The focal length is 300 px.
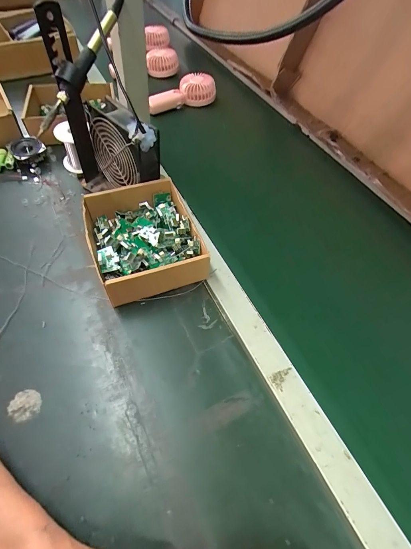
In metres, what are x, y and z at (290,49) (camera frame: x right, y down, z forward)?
(0.189, -0.498, 0.667)

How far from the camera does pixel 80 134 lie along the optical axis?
470mm

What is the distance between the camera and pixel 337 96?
26.91 inches

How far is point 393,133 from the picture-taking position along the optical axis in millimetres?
584

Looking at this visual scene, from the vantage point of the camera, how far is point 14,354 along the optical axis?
0.349 m

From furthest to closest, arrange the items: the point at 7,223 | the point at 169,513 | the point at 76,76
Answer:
the point at 7,223 > the point at 76,76 > the point at 169,513

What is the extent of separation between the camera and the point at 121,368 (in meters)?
0.350

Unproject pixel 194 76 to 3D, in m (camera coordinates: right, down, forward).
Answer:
(-0.027, -0.473, 0.718)

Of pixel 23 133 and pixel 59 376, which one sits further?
pixel 23 133

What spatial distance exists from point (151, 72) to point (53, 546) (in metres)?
0.904

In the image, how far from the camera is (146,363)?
0.356m

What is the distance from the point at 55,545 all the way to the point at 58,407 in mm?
128

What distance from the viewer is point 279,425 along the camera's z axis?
326 millimetres

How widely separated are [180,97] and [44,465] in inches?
28.74

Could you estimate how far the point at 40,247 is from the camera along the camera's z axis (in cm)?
44.9

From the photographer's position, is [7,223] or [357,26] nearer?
[7,223]

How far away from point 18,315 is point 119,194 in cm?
21.0

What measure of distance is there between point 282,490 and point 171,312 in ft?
0.737

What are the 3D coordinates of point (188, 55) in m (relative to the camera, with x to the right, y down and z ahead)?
(-0.056, -0.710, 0.978)

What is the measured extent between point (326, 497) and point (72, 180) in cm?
57.4

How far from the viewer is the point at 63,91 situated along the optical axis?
373 millimetres

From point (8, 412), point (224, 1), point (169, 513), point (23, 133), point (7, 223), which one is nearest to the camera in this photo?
point (169, 513)

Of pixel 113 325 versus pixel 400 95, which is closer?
pixel 113 325
